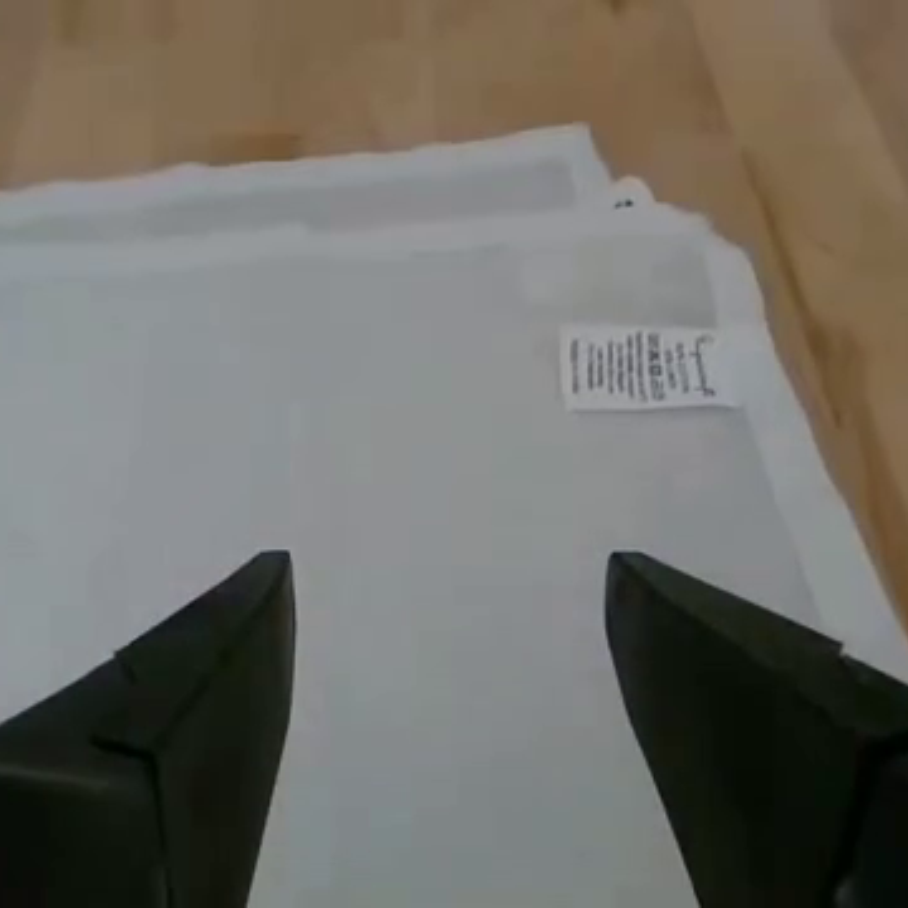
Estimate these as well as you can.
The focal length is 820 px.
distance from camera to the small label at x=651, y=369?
22.3 centimeters
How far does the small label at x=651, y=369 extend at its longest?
4.1 centimeters
